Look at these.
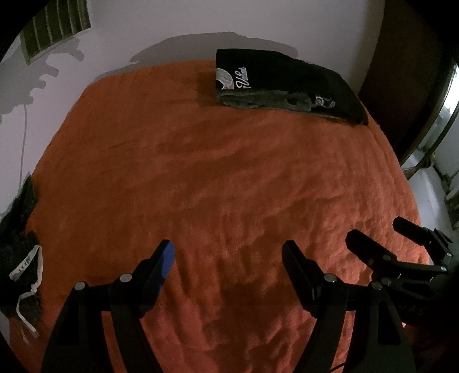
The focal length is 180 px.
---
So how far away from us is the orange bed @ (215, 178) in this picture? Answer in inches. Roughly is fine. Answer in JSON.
{"answer_in": 14}
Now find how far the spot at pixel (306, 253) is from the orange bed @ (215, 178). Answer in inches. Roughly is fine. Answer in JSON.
{"answer_in": 9}
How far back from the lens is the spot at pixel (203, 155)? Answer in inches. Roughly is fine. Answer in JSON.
{"answer_in": 15}
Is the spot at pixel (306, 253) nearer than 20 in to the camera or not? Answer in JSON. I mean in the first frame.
{"answer": true}
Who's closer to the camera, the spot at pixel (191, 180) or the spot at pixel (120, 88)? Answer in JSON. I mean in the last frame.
{"answer": "spot at pixel (191, 180)"}
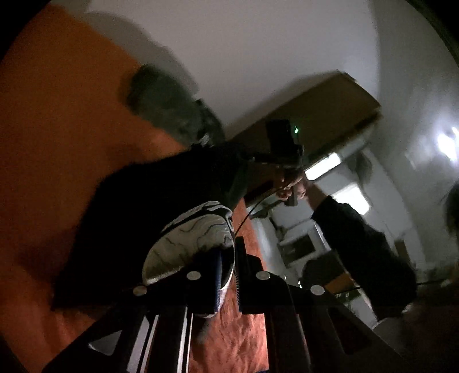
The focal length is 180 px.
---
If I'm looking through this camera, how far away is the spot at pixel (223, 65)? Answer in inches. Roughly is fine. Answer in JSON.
{"answer_in": 37}
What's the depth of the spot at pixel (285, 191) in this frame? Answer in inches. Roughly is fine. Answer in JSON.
{"answer_in": 17}
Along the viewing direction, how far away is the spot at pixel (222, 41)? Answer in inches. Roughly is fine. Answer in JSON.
{"answer_in": 31}
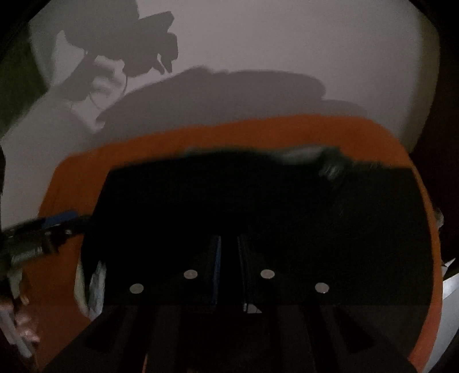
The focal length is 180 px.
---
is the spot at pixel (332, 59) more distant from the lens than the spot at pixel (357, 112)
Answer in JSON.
{"answer": false}
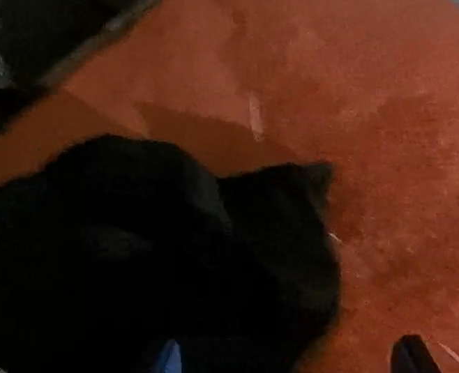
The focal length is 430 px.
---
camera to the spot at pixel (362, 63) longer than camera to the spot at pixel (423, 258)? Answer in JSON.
{"answer": true}
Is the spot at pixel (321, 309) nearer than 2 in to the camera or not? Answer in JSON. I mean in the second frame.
{"answer": false}
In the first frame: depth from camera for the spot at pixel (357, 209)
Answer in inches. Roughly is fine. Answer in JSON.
{"answer_in": 13}
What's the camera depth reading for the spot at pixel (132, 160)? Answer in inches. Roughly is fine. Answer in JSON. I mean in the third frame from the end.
{"answer_in": 13}
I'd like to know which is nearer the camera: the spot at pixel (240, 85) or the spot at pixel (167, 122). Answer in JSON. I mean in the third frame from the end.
{"answer": "spot at pixel (167, 122)"}
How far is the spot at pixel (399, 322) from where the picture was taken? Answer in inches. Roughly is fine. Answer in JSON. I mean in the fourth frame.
{"answer_in": 6}
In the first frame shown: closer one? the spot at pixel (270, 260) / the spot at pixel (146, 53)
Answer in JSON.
{"answer": "spot at pixel (270, 260)"}
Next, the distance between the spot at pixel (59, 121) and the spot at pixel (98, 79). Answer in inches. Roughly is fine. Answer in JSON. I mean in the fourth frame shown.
{"answer_in": 2}
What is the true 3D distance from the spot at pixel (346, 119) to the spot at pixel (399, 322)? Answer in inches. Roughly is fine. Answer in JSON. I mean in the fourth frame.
{"answer_in": 4}
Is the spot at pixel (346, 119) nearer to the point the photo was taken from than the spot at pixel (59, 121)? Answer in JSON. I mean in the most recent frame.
{"answer": true}
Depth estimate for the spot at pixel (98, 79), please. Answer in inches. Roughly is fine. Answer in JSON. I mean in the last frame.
{"answer_in": 14}
